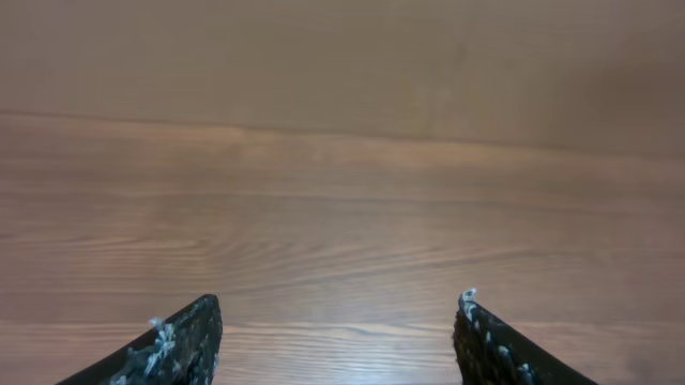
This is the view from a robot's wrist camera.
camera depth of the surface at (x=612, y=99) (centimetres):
66
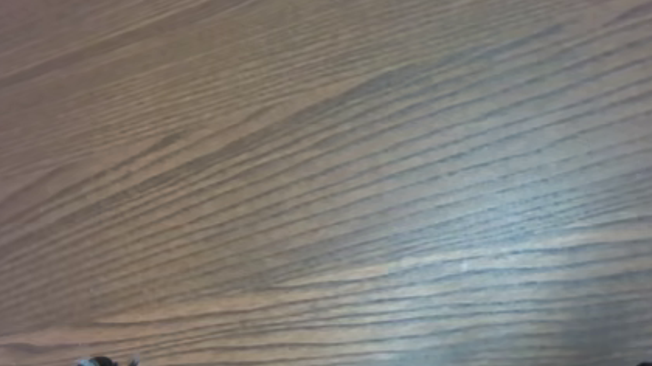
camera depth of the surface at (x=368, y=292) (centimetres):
30
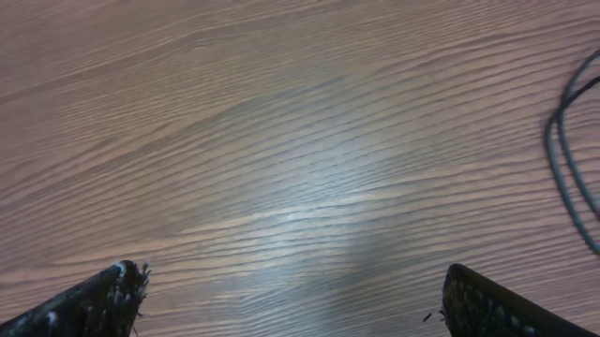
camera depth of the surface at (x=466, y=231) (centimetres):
27
